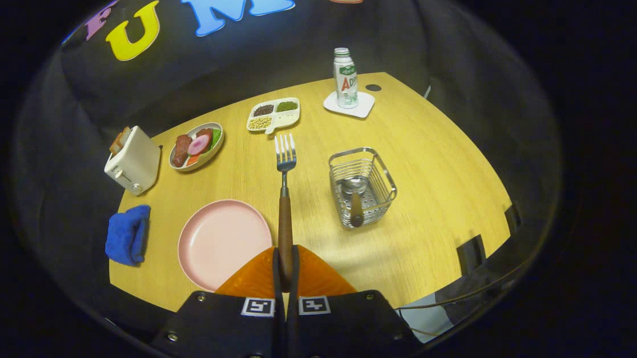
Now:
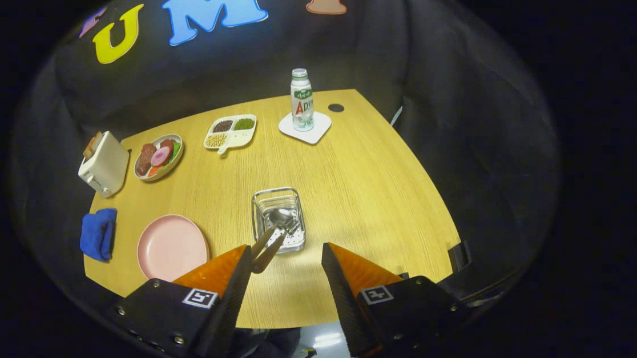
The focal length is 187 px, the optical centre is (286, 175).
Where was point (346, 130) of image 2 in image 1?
[390, 105]
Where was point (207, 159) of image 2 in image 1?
[253, 142]
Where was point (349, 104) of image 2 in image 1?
[384, 84]
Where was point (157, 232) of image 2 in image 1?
[203, 221]
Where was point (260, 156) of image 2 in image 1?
[311, 133]
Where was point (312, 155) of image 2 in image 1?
[365, 128]
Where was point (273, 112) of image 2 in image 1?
[313, 95]
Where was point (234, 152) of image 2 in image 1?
[281, 132]
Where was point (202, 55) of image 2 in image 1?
[232, 44]
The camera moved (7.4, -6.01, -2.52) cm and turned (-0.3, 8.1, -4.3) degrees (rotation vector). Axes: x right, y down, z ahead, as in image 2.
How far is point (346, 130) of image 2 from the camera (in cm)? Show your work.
In image 1: (390, 105)
Lens distortion: too large to triangulate
Depth ≈ 49.4 cm
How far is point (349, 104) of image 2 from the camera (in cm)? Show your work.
In image 1: (384, 84)
Lens distortion: too large to triangulate
Depth ≈ 58.1 cm
